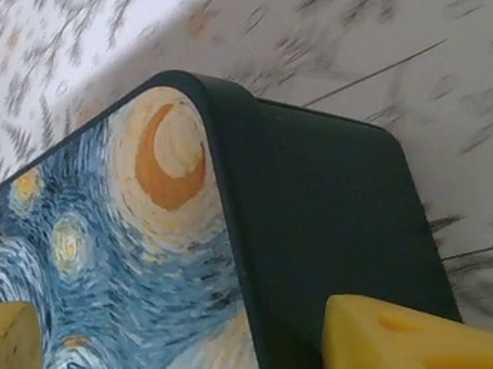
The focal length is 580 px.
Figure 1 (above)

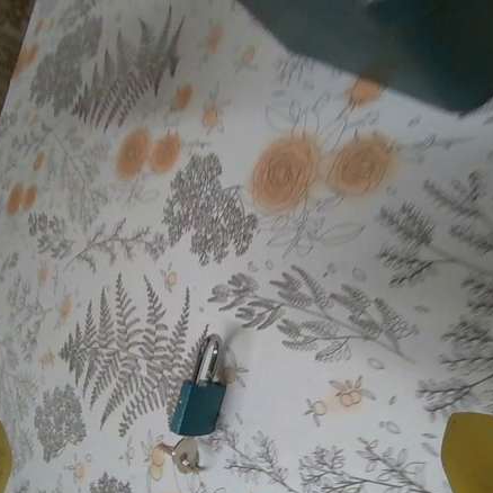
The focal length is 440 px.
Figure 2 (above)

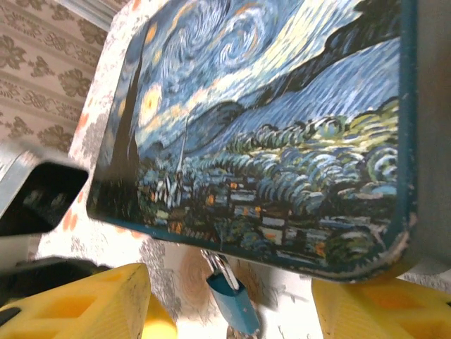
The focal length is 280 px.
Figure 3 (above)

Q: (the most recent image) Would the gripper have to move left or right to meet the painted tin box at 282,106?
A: Right
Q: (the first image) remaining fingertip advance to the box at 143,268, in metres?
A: Roughly 0.018 metres
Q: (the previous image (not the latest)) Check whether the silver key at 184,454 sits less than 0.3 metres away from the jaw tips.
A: Yes
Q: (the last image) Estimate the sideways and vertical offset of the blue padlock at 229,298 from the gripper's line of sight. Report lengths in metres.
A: 0.000 metres left, then 0.033 metres down
